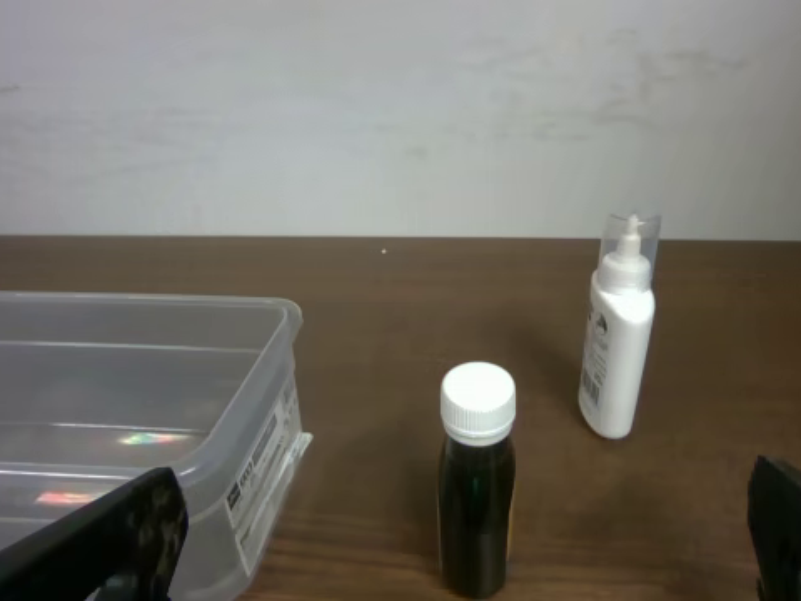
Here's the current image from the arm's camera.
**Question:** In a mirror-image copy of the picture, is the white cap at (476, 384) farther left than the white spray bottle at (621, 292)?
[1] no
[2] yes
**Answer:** 1

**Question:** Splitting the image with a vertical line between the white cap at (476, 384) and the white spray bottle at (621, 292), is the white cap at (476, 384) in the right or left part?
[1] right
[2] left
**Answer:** 2

